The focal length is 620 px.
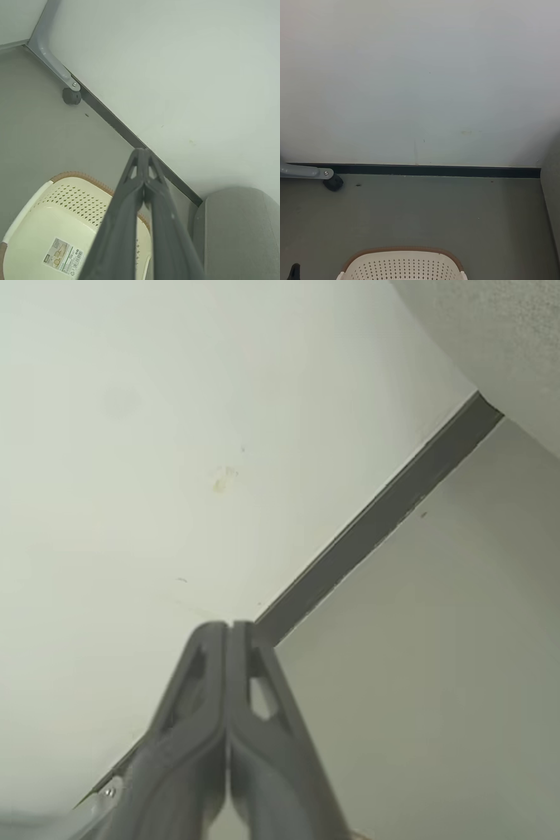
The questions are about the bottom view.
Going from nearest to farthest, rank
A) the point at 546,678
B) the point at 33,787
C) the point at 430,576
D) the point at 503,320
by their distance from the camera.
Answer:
the point at 503,320, the point at 546,678, the point at 430,576, the point at 33,787

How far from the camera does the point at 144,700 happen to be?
81.0cm

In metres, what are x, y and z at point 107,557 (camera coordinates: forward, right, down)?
(0.666, -0.188, -0.004)

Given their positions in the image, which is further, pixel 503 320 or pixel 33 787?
pixel 33 787

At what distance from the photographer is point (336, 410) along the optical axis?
62.6 centimetres

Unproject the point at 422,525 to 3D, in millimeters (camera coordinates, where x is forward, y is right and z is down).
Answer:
(696, 159, -39)

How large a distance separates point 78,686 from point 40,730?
10.0 cm

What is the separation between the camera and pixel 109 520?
0.64 meters

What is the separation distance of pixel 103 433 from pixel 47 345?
89 millimetres

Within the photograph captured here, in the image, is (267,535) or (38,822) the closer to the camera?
(267,535)

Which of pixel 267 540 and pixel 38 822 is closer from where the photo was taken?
pixel 267 540

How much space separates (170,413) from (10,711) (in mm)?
450

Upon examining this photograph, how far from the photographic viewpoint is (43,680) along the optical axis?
0.75 m

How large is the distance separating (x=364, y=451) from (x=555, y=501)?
0.19 metres

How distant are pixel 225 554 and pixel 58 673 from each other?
266 millimetres

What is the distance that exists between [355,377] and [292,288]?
0.342 feet

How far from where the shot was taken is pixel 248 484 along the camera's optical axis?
653 millimetres

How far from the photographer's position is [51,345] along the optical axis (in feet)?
1.73

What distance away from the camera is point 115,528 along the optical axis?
64.7cm

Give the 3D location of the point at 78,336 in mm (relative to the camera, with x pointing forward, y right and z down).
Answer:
(530, -170, -189)

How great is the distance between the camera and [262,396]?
1.965ft

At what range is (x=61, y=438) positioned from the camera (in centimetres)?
57.7

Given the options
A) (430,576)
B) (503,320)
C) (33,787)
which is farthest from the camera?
(33,787)
